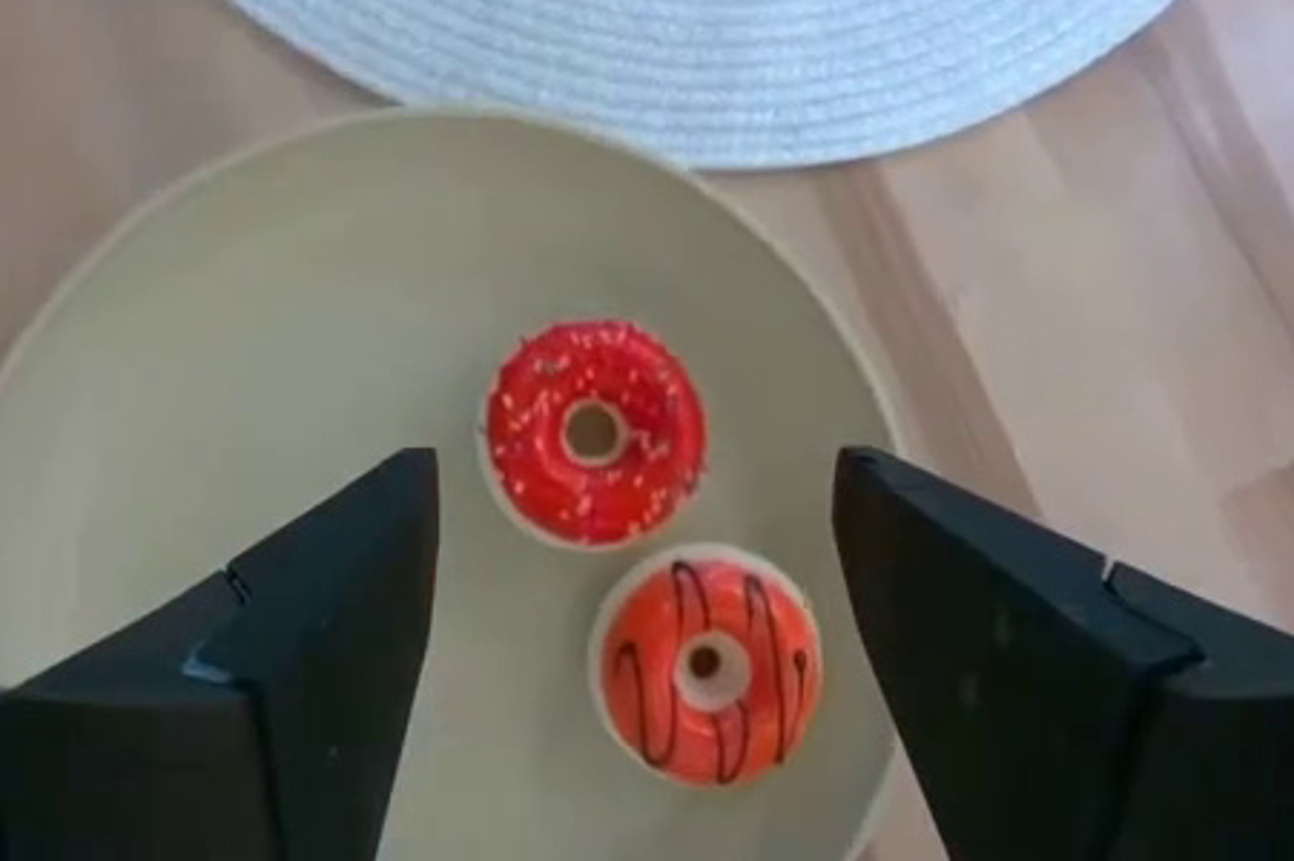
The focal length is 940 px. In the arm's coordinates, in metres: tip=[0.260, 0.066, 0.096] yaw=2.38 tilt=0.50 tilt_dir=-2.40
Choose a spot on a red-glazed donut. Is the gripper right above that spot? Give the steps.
Red-glazed donut: pixel (595, 431)
Where the gripper would land: (606, 489)
Error right in the picture ≈ -0.003 m
Error up in the picture ≈ 0.011 m
Picture right, in the arm's axes = (cos(yaw), sin(yaw)) = (cos(2.38), sin(2.38)) = (-0.724, 0.690)
Picture up, in the arm's axes = (-sin(yaw), cos(yaw)) = (-0.690, -0.724)
Move = error right × picture right + error up × picture up = -0.003 × (-0.724, 0.690) + 0.011 × (-0.690, -0.724) = (-0.005, -0.010) m
New position = tip + move = (0.260, 0.066) + (-0.005, -0.010) = (0.255, 0.056) m
Distance to move = √((-0.005)² + (-0.010)²) = 0.011 m
Lined up (within 0.02 m)? 0.011 < 0.02, so yes
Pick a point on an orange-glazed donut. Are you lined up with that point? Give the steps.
Orange-glazed donut: pixel (704, 655)
Where the gripper would land: (606, 489)
Error right in the picture ≈ 0.019 m
Error up in the picture ≈ -0.033 m
Picture right, in the arm's axes = (cos(yaw), sin(yaw)) = (cos(2.38), sin(2.38)) = (-0.724, 0.690)
Picture up, in the arm's axes = (-sin(yaw), cos(yaw)) = (-0.690, -0.724)
Move = error right × picture right + error up × picture up = 0.019 × (-0.724, 0.690) + (-0.033) × (-0.690, -0.724) = (0.009, 0.037) m
New position = tip + move = (0.260, 0.066) + (0.009, 0.037) = (0.269, 0.103) m
Distance to move = √(0.009² + 0.037²) = 0.038 m
Lined up (within 0.02 m)? 0.038 ≥ 0.02, so no
